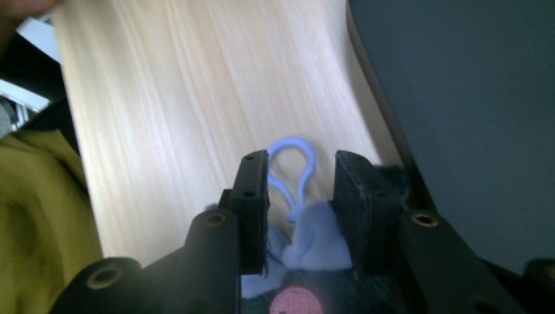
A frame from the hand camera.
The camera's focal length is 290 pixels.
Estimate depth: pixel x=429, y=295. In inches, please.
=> That's 1.9 inches.
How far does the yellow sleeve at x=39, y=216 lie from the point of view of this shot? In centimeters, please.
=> Depth: 24.6 centimeters.
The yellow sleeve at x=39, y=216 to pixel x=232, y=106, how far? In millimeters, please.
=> 219 millimeters
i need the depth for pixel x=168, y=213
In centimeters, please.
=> Its depth is about 15.8 centimeters.
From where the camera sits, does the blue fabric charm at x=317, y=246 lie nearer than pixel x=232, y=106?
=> yep
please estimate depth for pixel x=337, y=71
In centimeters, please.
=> The camera is 14.4 centimeters from pixel x=337, y=71.
